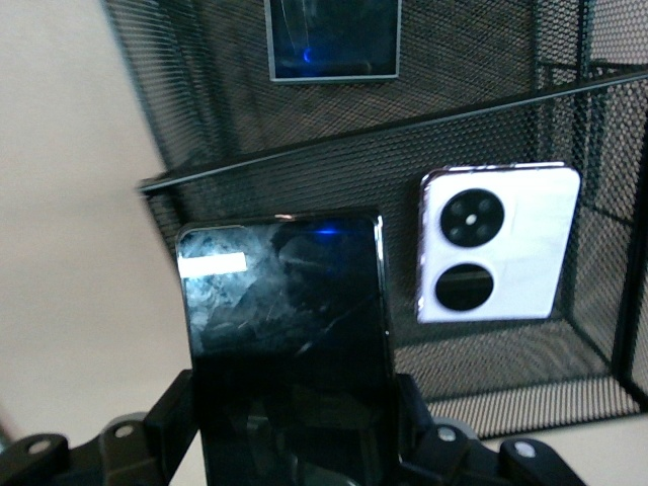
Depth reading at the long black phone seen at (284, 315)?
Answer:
~0.140 m
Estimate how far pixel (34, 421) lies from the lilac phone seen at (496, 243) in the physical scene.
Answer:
~0.531 m
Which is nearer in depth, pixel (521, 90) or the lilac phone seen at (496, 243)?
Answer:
the lilac phone seen at (496, 243)
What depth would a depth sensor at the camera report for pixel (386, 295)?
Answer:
~0.137 m
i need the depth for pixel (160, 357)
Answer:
~0.409 m
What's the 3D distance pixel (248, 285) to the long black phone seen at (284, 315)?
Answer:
~0.017 m
